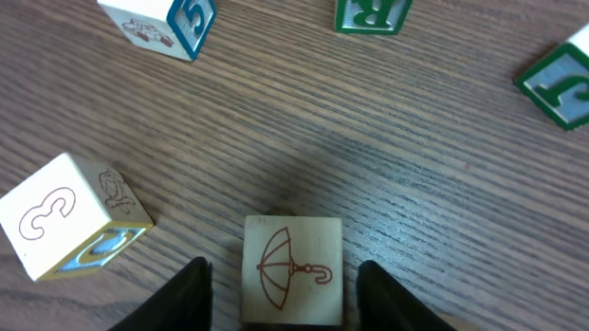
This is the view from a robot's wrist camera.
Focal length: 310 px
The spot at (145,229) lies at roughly 12.2 cm from the camera.
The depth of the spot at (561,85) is 11.4 cm.
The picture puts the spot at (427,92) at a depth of 13.2 cm.
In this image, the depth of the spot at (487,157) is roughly 12.4 cm.
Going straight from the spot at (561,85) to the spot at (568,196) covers 4.3 cm.
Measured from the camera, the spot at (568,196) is 11.9 cm away.
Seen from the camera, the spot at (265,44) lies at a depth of 14.2 cm.
